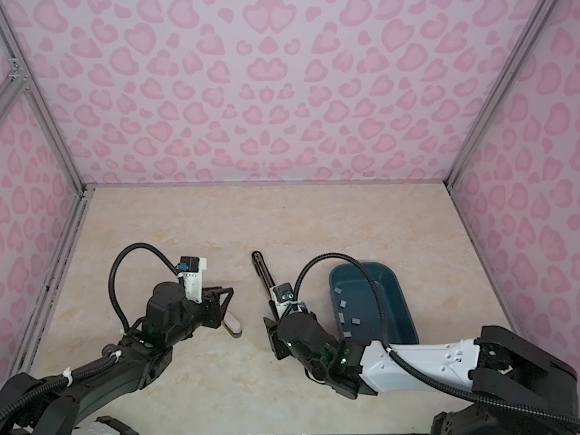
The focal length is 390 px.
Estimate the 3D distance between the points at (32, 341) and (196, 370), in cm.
41.8
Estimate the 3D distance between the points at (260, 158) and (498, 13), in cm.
67.1
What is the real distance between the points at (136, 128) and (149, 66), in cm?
19.6
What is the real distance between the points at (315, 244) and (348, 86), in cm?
43.0
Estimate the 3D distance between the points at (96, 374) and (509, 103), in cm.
112.4
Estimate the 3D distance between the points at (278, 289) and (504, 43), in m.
0.803
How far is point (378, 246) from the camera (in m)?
1.086
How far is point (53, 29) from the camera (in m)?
0.901
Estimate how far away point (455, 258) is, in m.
1.058
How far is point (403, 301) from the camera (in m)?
0.905
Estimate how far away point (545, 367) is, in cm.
46.3
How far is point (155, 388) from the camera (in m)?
0.846
